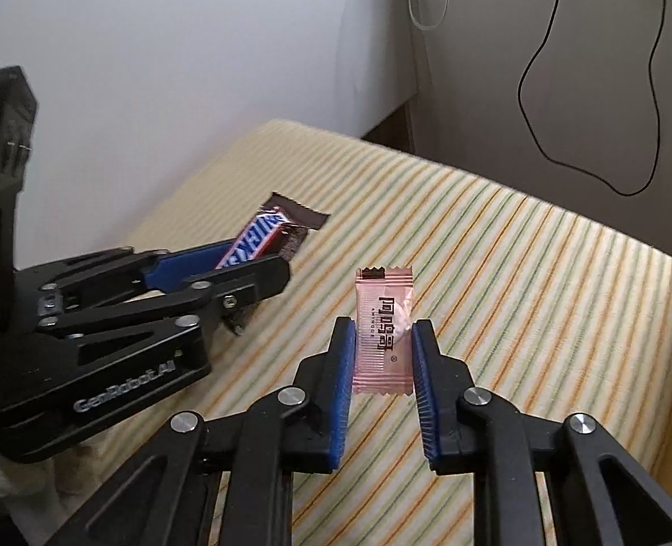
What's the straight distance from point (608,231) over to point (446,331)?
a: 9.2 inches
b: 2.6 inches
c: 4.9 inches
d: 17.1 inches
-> c: 4.9 inches
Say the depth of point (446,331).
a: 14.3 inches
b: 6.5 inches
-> b: 6.5 inches
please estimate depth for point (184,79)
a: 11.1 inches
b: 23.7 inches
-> a: 11.1 inches
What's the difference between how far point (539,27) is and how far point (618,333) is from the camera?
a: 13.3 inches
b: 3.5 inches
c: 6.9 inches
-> c: 6.9 inches
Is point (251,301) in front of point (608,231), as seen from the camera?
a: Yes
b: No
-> a: Yes
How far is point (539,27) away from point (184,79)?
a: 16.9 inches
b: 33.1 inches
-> a: 16.9 inches
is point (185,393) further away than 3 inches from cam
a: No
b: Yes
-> b: Yes
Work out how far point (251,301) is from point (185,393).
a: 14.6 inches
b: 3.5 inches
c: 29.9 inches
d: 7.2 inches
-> b: 3.5 inches
